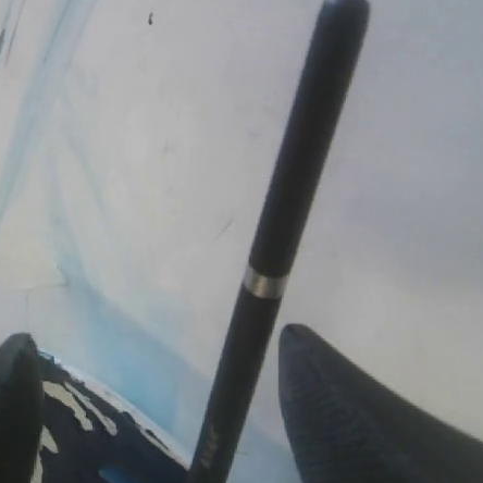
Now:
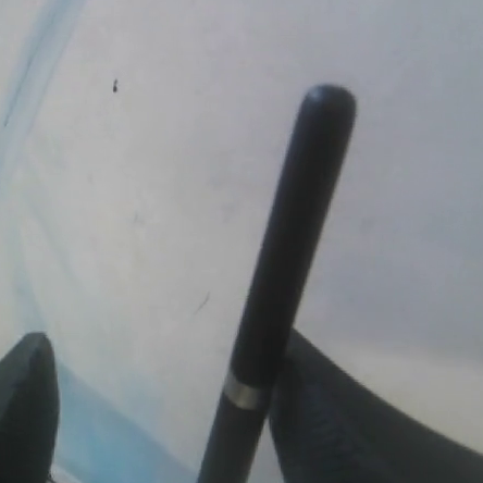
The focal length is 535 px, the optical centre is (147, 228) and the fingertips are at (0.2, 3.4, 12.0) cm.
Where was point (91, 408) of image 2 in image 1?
[119, 327]
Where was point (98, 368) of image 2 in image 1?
[126, 291]
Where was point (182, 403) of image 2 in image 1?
[201, 319]
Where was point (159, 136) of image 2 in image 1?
[190, 66]
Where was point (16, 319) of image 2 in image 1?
[52, 249]
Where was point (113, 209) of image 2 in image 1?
[145, 138]
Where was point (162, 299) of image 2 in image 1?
[187, 224]
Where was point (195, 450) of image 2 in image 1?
[212, 360]
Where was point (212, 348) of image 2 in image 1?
[232, 268]
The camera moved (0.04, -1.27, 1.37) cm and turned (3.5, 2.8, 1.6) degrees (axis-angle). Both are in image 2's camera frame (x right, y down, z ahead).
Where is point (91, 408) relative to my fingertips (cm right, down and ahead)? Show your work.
Match in image 1: (119, 327)
Lens distortion: small
With the camera's turn undone = (119, 327) rotated by (-3.5, -2.8, -1.6) degrees = (95, 363)
Shift in y = 363 − 408 = -45 px
Pixels from centre = 363 − 228 = 135 px
Depth = (focal length × move down − pixels from centre × move ahead) ÷ shift = (535 × (-1.27) − 135 × 1.37) ÷ (-45) = (-679.45 − 184.95) ÷ (-45) = -864.4 ÷ (-45) = 19.2 cm
Right of the camera = (x − centre x) × depth ÷ focal length = (91 − 147) × 19.2 ÷ 535 = -2.0 cm
Down from the camera = (y − centre y) × depth ÷ focal length = (408 − 228) × 19.2 ÷ 535 = 6.5 cm
Offset = (right, down, depth) − fingertips = (-2.0, 6.5, 19.2) − (0.2, 3.4, 12.0) = (-2.2, 3.1, 7.2) cm
Is that point where the fingertips would close? no
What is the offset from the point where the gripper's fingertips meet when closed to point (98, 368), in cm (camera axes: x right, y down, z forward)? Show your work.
Match in image 1: (126, 291)
Lens distortion: small
With the camera's turn undone = (126, 291) rotated by (-3.5, -2.8, -1.6) degrees = (102, 326)
Shift in y = 326 − 368 = -42 px
Pixels from centre = 326 − 228 = 98 px
Depth = (focal length × move down − pixels from centre × move ahead) ÷ shift = (535 × (-1.27) − 98 × 1.37) ÷ (-42) = (-679.45 − 134.26) ÷ (-42) = -813.71 ÷ (-42) = 19.4 cm
Right of the camera = (x − centre x) × depth ÷ focal length = (98 − 147) × 19.4 ÷ 535 = -1.8 cm
Down from the camera = (y − centre y) × depth ÷ focal length = (368 − 228) × 19.4 ÷ 535 = 5.1 cm
Offset = (right, down, depth) − fingertips = (-1.8, 5.1, 19.4) − (0.2, 3.4, 12.0) = (-2.0, 1.7, 7.4) cm
Is that point where the fingertips would close? no
